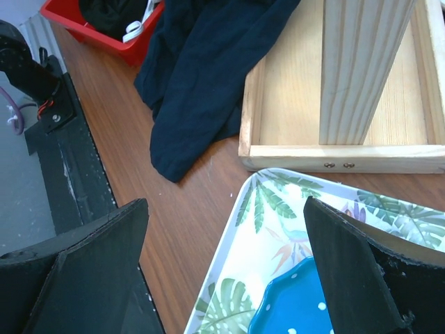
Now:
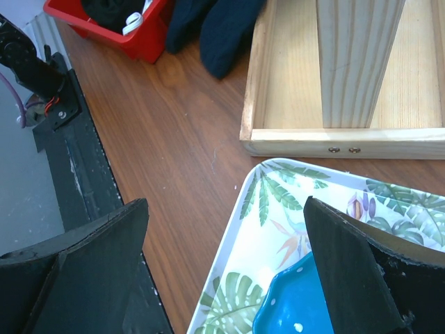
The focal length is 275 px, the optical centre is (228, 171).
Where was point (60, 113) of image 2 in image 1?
[54, 117]
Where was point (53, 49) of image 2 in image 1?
[48, 52]
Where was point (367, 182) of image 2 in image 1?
[358, 193]
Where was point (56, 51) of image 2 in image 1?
[51, 54]
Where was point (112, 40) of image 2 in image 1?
[111, 46]
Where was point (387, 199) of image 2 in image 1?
[376, 209]
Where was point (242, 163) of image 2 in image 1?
[238, 172]
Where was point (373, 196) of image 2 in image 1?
[363, 206]
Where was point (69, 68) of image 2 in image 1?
[64, 71]
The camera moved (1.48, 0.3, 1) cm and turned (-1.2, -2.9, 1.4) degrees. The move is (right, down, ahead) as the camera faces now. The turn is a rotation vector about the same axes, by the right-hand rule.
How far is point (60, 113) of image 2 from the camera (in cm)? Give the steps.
Same point in image 1: (54, 117)
Lens distortion: small
Without the rotation = (54, 117) rotated by (1.2, 2.9, -1.4) degrees = (71, 117)
Disparity in x = 71 - 60 = 11 px
Pixels from centre = 71 - 228 = -157 px
Depth = (focal length * move right - pixels from centre * move ahead) / disparity = (275 * 1.48 - (-157) * 1) / 11 = (407 - (-157)) / 11 = 564 / 11 = 51.3 cm
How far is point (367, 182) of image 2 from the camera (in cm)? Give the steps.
Same point in image 1: (358, 193)
Lens distortion: small
Without the rotation = (358, 193) rotated by (1.2, 2.9, -1.4) degrees = (376, 184)
Disparity in x = 376 - 367 = 9 px, too small to triangulate
Depth by eye: about 30.0 cm
